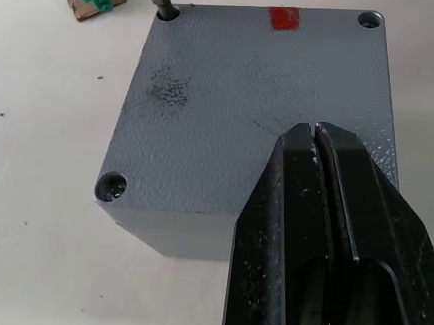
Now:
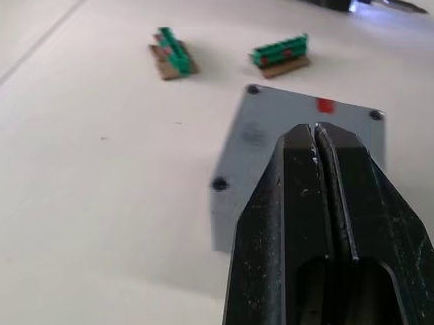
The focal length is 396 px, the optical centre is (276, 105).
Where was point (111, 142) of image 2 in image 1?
[12, 121]
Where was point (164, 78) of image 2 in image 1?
[79, 18]
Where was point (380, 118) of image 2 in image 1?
[376, 23]
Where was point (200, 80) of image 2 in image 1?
[127, 12]
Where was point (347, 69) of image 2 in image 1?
out of view
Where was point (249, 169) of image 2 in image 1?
[163, 150]
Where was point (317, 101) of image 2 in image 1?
[272, 14]
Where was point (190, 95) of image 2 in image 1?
[115, 35]
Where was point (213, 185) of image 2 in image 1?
[104, 188]
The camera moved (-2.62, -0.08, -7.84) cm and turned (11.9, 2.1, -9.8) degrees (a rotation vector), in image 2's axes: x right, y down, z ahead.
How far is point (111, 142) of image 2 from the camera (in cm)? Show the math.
Match in image 1: (12, 121)
Lens distortion: too large to triangulate
Depth ≈ 25.0 cm
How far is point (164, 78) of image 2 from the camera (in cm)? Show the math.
Match in image 1: (79, 18)
Lens distortion: small
With the camera's turn undone = (79, 18) rotated by (-11.9, -2.1, 9.8) degrees = (78, 68)
Parallax in x = 78 - 164 = -86 px
Pixels from centre = 78 - 276 = -198 px
Depth = (focal length · move right - pixels from centre · move ahead) / parallax = (396 · (-2.62) - (-198) · (-7.84)) / (-86) = (-1037.52 - 1552.32) / (-86) = -2589.84 / (-86) = 30.1 cm
